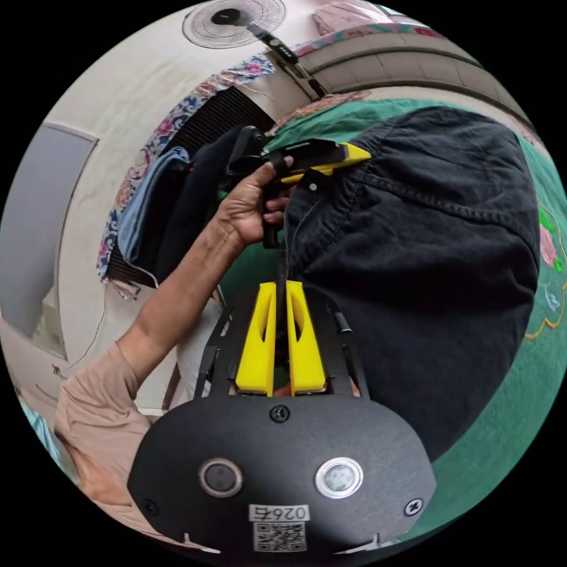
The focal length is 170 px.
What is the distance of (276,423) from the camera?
4.2 cm

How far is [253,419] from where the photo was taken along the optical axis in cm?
4.3

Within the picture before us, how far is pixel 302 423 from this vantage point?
42 mm

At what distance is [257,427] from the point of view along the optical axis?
0.04 meters

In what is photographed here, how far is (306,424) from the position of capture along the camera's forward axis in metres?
0.04
